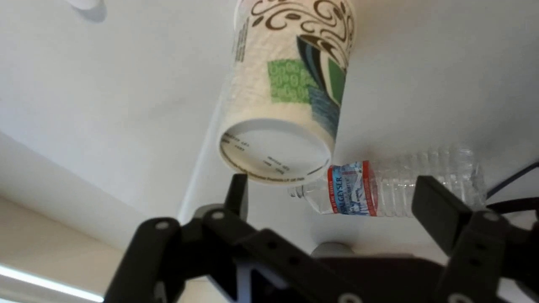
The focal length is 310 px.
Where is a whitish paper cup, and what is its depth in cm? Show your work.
Location: (294, 33)
Opposite edges: (230, 80), (342, 96)
Size in the image = √((342 - 230)² + (96 - 80)²) = 113 px
Physical size ≈ 6.0 cm
Depth = focal length × physical size / size in the image = 310 × 6.0 / 113 = 16.5 cm
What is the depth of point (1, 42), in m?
0.273
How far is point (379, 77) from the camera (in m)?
0.249
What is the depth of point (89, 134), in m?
0.373
